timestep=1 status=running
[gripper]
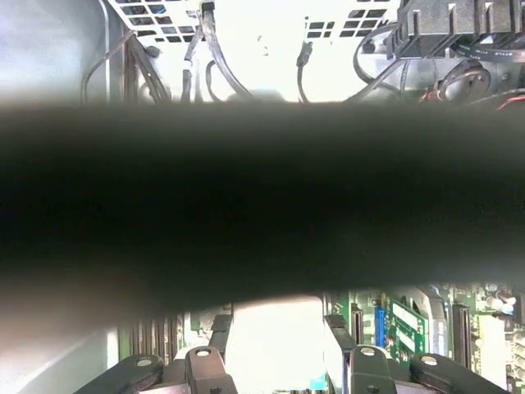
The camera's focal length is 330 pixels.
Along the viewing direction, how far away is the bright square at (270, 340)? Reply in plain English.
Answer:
It's about 0.183 meters away.
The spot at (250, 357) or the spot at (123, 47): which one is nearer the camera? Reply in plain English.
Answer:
It looks like the spot at (250, 357) is nearer.
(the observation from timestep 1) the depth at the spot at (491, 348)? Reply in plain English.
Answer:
Close to 0.247 meters.
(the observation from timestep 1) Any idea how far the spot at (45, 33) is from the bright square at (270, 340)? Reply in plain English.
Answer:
The distance is about 0.214 meters.
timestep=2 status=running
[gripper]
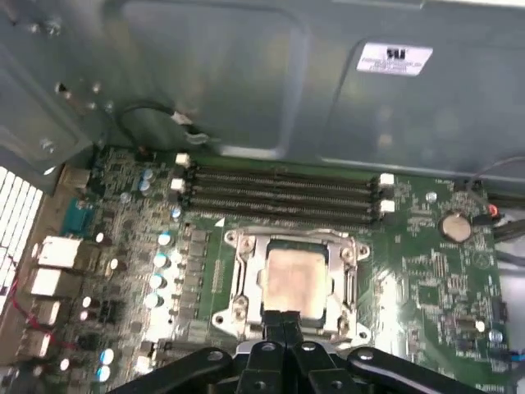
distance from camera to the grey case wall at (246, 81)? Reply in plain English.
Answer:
I'd estimate 0.178 meters.
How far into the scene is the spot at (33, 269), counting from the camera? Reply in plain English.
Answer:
It's about 0.194 meters away.
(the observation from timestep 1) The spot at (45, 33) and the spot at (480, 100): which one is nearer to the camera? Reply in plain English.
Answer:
The spot at (45, 33) is nearer.
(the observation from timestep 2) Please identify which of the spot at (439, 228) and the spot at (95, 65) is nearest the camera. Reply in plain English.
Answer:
The spot at (95, 65) is closer to the camera.
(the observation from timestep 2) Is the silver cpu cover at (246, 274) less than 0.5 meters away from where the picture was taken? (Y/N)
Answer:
Y
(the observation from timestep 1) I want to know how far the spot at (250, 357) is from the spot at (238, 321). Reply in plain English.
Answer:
Somewhere around 0.022 meters.
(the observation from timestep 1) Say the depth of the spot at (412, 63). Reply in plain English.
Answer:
Estimated at 0.254 meters.
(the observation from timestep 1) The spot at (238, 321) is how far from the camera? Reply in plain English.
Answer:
0.182 meters, roughly.
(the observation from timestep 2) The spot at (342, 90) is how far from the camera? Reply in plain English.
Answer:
Roughly 0.174 meters from the viewpoint.
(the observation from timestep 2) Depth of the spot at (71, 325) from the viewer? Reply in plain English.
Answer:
It's 0.209 meters away.
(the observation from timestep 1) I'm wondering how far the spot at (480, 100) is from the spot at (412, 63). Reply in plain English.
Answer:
roughly 0.059 meters
